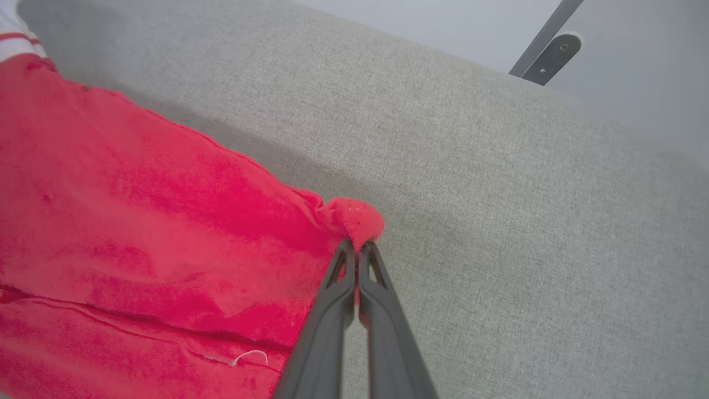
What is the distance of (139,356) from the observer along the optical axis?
15.9cm

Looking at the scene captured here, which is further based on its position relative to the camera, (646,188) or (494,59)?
(494,59)

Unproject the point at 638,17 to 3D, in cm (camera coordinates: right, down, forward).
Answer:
(38.8, -24.9, 34.2)

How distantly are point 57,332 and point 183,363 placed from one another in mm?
85

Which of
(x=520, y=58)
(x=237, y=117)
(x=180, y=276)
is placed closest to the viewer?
(x=180, y=276)

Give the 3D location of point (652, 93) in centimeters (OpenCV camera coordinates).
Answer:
(51.7, -18.5, 44.3)

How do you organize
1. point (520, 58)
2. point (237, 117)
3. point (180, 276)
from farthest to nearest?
point (520, 58), point (237, 117), point (180, 276)

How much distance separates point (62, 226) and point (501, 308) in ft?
1.006

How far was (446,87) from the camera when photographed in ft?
0.805

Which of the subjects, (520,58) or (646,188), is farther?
(520,58)

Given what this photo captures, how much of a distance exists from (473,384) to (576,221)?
151 mm

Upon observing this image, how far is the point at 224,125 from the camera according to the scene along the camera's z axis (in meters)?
0.218

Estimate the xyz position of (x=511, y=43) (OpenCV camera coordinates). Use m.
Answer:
(0.240, -0.238, 0.405)

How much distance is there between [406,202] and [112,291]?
20.5 cm

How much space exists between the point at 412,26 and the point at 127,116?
1.363 feet

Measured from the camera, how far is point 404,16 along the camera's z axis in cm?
41.9

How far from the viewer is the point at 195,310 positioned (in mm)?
164

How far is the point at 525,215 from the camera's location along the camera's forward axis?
0.215 metres

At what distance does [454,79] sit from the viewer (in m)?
0.249

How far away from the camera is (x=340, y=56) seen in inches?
9.81

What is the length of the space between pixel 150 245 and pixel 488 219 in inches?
9.27

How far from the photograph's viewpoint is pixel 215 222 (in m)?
0.169
